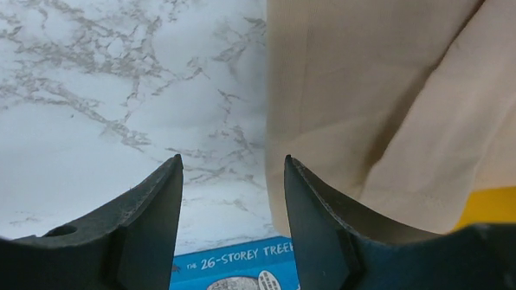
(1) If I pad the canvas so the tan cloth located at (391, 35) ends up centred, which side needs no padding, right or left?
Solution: Left.
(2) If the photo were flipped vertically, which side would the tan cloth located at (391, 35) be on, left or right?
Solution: Right.
